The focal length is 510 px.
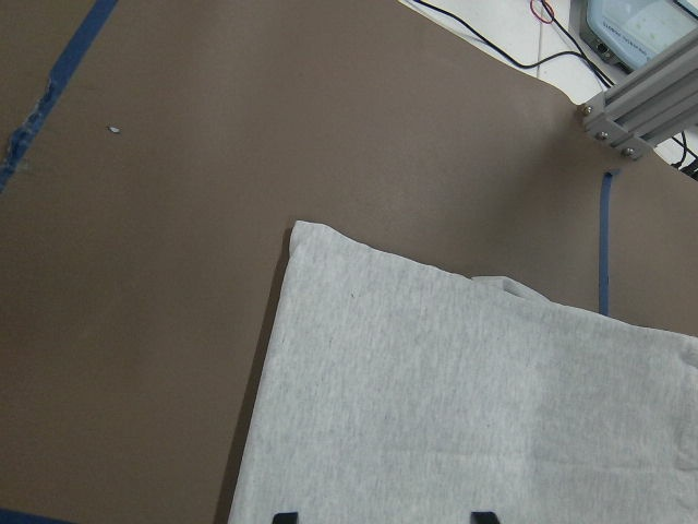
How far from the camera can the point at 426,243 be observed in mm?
341

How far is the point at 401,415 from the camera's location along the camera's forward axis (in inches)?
11.46

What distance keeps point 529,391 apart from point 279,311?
6.95 inches

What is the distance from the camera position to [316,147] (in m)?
0.328

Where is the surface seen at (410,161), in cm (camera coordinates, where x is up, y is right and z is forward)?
(7.3, 4.3, 35.8)

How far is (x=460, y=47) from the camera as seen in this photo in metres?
0.418

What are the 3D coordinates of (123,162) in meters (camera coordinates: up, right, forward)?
(0.055, -0.121, 0.273)

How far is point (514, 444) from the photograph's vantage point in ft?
1.040

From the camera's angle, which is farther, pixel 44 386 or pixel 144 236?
pixel 144 236

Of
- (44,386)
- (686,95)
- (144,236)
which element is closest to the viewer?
(44,386)

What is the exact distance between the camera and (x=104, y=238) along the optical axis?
256 mm

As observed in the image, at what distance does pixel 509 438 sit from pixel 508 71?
30.1cm

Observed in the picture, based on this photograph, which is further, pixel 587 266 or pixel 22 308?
pixel 587 266

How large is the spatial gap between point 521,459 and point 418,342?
0.099m

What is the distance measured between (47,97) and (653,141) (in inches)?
18.05

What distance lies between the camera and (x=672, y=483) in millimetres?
362

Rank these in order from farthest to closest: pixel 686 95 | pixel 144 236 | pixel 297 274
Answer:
pixel 686 95, pixel 297 274, pixel 144 236

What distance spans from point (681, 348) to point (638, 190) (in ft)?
0.472

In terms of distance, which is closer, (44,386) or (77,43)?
(44,386)

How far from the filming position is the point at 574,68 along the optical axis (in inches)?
26.44

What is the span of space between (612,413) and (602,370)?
3.0cm

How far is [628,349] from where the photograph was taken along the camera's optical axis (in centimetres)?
38.6

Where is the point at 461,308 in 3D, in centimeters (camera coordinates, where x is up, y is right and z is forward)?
(-2.8, 7.3, 33.1)
